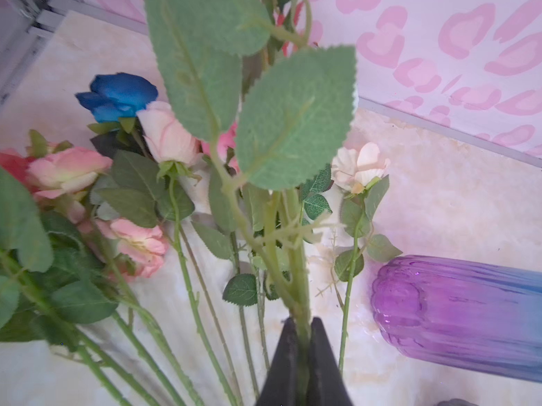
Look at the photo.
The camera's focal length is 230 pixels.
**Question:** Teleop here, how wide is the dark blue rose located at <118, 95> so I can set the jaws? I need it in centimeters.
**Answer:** 5.9 cm

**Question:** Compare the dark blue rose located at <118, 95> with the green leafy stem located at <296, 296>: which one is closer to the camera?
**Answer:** The green leafy stem

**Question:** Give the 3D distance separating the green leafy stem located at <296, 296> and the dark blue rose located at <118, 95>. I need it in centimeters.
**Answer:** 26.5 cm

